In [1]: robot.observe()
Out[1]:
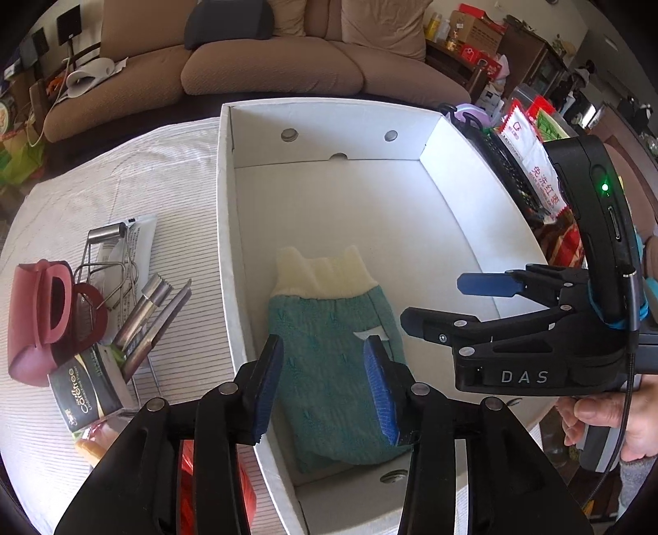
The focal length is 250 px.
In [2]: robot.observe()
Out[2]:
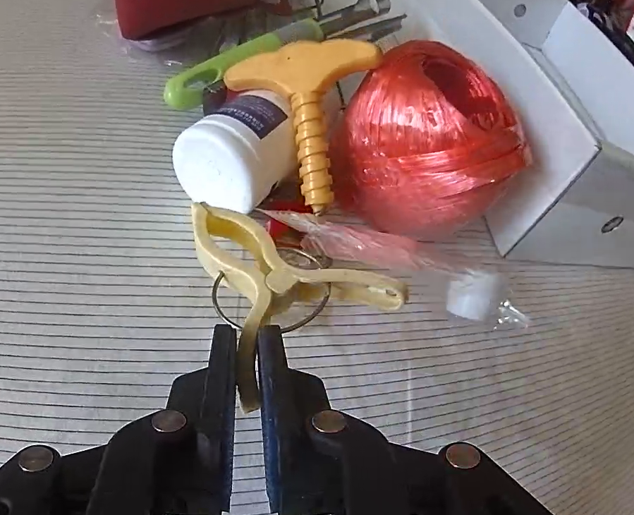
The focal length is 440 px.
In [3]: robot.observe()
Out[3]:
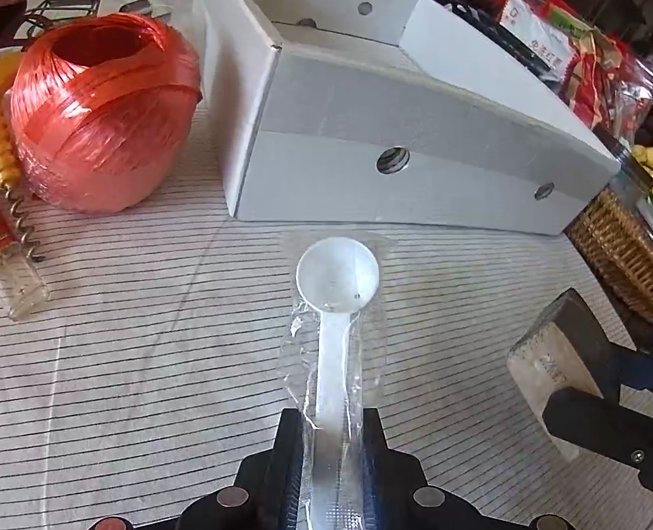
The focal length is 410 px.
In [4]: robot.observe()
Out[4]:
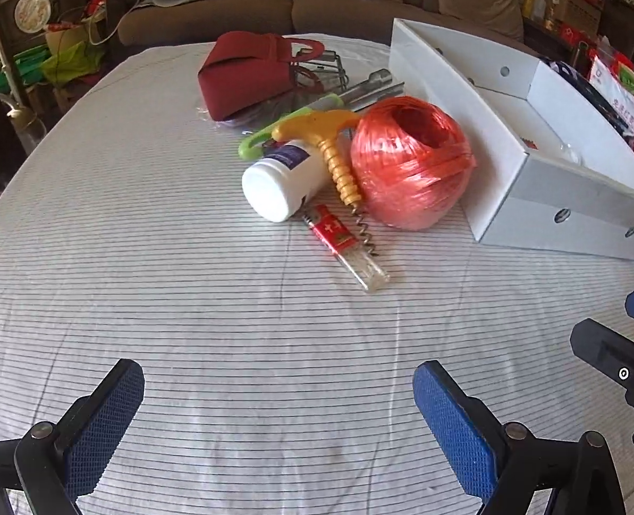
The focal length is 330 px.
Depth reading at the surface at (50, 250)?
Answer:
214 mm
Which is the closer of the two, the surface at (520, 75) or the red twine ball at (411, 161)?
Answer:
the red twine ball at (411, 161)
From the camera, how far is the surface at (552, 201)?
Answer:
225 mm
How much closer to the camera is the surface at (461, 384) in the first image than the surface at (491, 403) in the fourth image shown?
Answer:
97 mm
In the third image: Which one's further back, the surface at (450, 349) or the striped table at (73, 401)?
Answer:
the surface at (450, 349)
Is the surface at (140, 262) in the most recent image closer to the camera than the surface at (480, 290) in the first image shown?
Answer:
no
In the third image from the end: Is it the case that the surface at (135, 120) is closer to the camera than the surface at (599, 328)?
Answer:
yes
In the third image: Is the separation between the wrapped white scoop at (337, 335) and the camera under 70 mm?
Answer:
no
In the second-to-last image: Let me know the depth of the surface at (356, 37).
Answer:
530 mm
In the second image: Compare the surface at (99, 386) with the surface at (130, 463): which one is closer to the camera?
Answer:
the surface at (130, 463)
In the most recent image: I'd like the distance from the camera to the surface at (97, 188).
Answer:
262 mm
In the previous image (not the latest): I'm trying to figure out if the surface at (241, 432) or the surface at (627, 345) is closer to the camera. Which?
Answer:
the surface at (241, 432)
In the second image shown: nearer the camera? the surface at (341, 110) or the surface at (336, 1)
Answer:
the surface at (341, 110)
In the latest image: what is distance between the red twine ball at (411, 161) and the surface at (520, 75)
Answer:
529 mm
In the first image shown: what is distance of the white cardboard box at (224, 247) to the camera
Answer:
150 mm
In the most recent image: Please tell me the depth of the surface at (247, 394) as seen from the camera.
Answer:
176 mm
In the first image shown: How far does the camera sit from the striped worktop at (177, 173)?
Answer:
296 mm
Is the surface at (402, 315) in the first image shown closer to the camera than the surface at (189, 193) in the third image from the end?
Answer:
yes
